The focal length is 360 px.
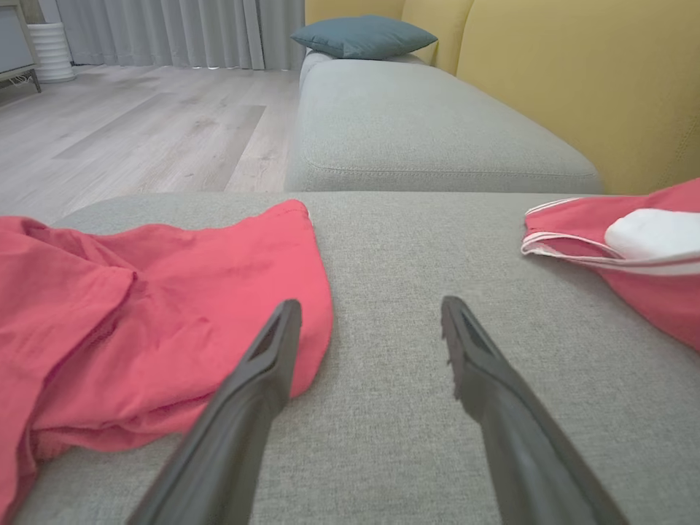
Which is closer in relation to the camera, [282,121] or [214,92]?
[282,121]

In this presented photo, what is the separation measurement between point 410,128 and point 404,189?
145 mm

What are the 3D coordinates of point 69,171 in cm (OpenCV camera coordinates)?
(-101.3, -32.9, 132.2)

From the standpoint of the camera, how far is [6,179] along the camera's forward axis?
125.8 centimetres

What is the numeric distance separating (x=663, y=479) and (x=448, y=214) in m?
0.256

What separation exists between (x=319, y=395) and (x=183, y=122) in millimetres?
2030

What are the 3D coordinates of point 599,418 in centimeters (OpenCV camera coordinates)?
(12.7, 7.9, 16.8)

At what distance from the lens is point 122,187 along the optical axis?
1.226 m

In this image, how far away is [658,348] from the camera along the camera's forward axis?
0.663ft

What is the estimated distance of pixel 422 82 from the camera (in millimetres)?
1022

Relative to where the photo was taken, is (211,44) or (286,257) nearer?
(286,257)

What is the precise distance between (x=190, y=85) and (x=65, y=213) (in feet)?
6.261

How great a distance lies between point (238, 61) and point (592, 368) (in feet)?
12.389

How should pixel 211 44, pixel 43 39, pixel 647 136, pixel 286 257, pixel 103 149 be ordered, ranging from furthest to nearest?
pixel 211 44
pixel 43 39
pixel 103 149
pixel 647 136
pixel 286 257

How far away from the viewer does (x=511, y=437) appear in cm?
6.2

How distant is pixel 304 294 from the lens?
221mm

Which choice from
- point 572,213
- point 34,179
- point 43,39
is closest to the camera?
point 572,213

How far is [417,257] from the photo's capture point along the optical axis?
27.6cm

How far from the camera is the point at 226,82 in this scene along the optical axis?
2.769m

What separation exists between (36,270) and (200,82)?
10.104 ft

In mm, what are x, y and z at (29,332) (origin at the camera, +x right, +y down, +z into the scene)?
(-137, 30, 153)

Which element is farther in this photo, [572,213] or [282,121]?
[282,121]

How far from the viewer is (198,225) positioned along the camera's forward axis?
0.329 m
